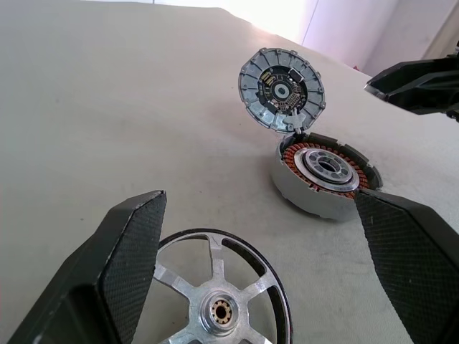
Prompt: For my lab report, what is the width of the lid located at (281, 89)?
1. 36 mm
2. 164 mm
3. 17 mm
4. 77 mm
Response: 4

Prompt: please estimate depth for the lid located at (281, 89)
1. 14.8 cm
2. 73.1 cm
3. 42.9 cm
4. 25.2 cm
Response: 4

